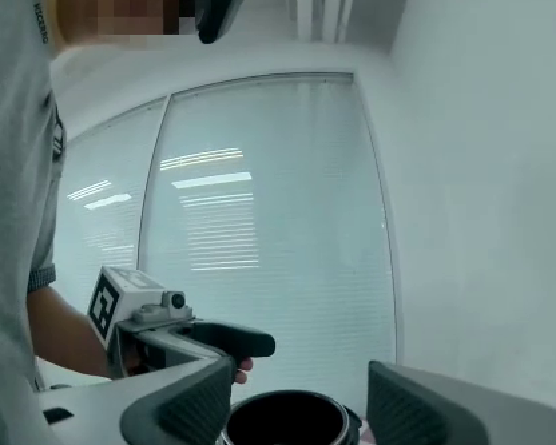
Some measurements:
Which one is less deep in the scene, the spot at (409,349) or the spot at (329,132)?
the spot at (409,349)
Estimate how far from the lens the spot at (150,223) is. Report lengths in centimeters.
85.9 cm
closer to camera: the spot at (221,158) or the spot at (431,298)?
the spot at (431,298)
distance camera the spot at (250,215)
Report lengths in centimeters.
80.4 cm
